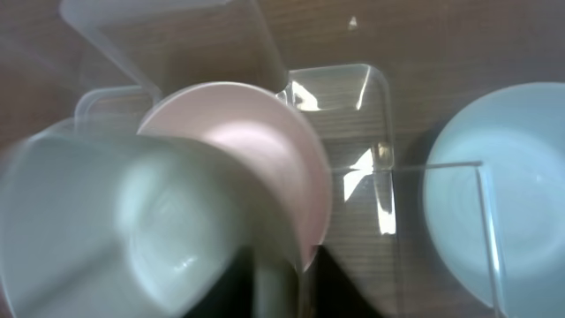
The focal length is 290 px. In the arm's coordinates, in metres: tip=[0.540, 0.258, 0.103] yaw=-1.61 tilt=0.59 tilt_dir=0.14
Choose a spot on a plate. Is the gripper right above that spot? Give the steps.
Plate: pixel (505, 132)
Where the gripper would land: (298, 231)
Gap right in the image ≈ 0.139 m
Gap up in the image ≈ 0.066 m
Image right, in the arm's axes = (cos(yaw), sin(yaw)) = (cos(-1.61), sin(-1.61)) = (-0.039, -0.999)
Image up, in the arm's axes = (-sin(yaw), cos(yaw)) = (0.999, -0.039)
Move = gap right * image right + gap up * image up = 0.139 * (-0.039, -0.999) + 0.066 * (0.999, -0.039) = (0.061, -0.141) m
Goal = tip + move = (0.540, 0.258) + (0.061, -0.141) = (0.601, 0.117) m
Length of the move = sqrt(0.061^2 + (-0.141)^2) = 0.154 m
Lined up (within 0.02 m)? 0.154 >= 0.02, so no
